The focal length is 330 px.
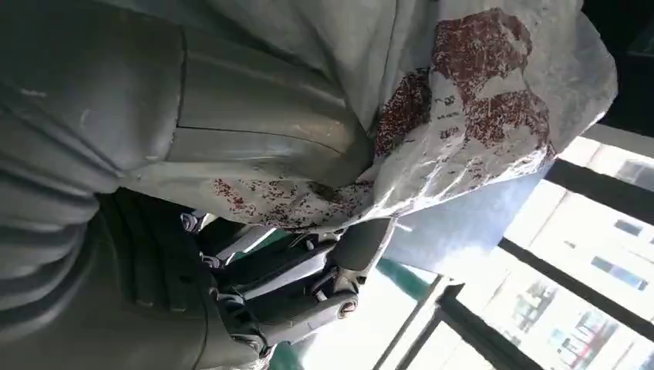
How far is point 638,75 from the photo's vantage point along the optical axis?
23.4cm

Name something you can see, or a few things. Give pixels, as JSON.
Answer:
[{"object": "parcel", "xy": [463, 101]}]

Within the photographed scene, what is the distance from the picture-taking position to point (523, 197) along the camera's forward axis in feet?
1.942

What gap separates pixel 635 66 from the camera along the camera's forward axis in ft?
0.777
